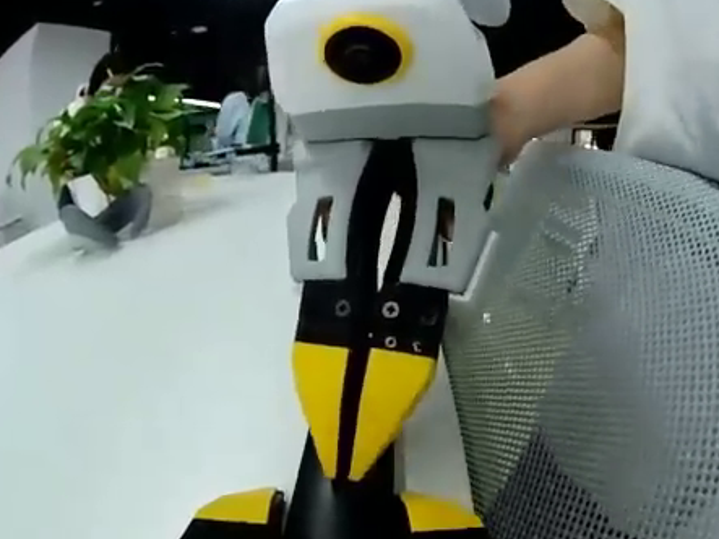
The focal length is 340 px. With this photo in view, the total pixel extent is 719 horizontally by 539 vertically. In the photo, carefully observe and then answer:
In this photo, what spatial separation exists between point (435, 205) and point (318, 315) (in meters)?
0.055

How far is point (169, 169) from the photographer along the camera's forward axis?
54.0cm

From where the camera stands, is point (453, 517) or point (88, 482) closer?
point (453, 517)

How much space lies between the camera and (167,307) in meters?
0.260

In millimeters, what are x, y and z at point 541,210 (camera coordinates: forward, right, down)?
(203, 120, -43)

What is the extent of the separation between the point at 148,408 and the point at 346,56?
189mm

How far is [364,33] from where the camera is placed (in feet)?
0.281

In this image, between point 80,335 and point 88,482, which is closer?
point 88,482

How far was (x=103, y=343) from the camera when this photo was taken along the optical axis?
20.5 cm

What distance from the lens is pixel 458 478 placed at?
0.123m

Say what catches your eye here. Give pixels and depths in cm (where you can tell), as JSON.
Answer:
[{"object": "white bench", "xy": [49, 390]}, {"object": "potted plant", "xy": [106, 148], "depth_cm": 44.0}]

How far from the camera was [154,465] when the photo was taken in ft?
0.384

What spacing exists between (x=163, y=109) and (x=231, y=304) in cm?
47.1

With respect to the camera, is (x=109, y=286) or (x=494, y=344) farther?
(x=109, y=286)

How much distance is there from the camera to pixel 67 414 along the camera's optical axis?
133mm

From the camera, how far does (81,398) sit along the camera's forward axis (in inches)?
5.80

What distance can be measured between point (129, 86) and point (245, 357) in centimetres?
60.9

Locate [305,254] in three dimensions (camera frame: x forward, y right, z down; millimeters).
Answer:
(123, -19, -6)
